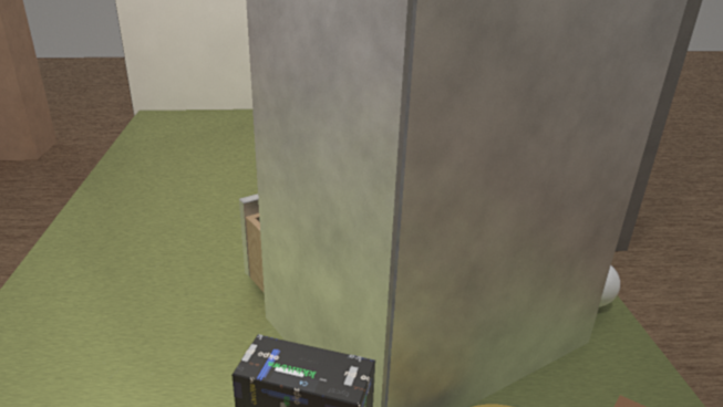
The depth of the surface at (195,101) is 1341 mm.
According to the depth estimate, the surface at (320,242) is 510 mm from the camera.
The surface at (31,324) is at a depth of 648 mm.
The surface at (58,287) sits 714 mm from the camera.
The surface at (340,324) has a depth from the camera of 517 mm.
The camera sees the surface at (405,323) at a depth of 458 mm.
